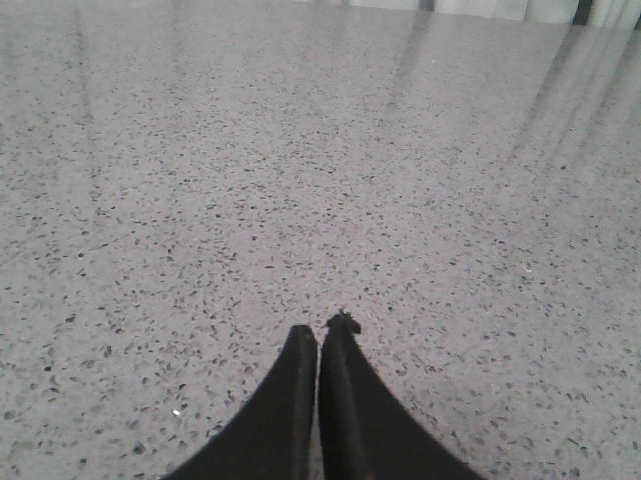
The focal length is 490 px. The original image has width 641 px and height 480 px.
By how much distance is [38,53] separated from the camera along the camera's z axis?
34.7 cm

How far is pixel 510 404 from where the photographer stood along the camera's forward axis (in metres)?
0.160

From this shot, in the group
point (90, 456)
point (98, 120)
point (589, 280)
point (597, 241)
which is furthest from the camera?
point (98, 120)

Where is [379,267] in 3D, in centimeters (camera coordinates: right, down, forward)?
(2.4, 2.0, 20.6)

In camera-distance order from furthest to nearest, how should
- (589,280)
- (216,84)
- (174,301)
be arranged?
(216,84), (589,280), (174,301)

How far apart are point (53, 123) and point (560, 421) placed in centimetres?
27.2

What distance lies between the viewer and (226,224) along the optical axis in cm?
21.6

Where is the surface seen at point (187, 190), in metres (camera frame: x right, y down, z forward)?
(-0.063, -0.014, 0.233)

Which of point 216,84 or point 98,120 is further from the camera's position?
point 216,84

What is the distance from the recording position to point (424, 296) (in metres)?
0.195

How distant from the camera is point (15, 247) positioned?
0.617ft

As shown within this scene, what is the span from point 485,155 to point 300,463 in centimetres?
27.3

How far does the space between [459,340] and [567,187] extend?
154 mm

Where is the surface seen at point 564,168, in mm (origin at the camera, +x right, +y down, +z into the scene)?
(150, -32, 306)

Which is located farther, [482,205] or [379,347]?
[482,205]

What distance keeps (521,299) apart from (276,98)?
21.0cm

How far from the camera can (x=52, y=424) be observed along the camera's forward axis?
0.135 metres

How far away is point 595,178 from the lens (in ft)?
0.986

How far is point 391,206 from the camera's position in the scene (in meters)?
0.244

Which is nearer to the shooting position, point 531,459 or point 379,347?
point 531,459

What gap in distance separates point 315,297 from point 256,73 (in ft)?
0.774

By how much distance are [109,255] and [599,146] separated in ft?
1.043

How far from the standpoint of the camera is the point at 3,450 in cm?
12.8
